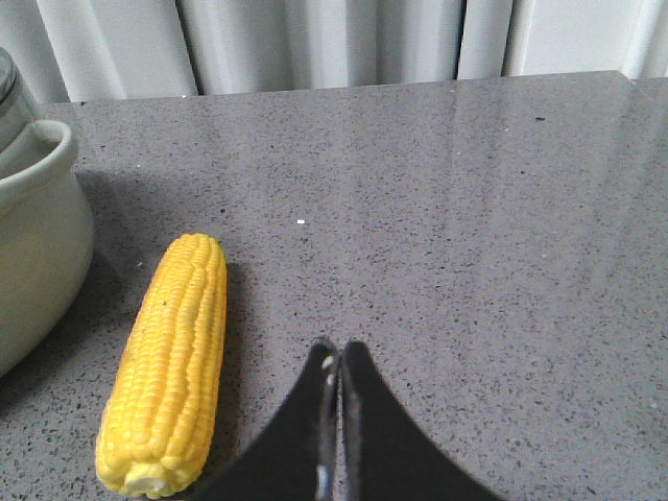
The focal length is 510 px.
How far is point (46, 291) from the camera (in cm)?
28.5
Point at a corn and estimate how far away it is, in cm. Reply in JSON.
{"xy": [167, 364], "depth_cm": 23.9}
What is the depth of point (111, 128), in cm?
53.9
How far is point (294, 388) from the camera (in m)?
0.09
